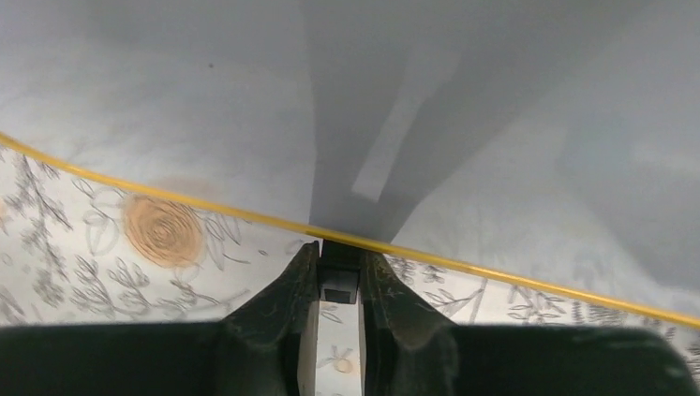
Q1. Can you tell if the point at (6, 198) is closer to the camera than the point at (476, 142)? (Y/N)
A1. N

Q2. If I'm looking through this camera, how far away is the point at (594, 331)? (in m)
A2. 0.034

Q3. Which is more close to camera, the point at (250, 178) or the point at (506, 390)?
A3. point at (506, 390)

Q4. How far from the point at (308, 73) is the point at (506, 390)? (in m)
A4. 0.125

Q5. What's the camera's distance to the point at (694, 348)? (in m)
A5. 0.148

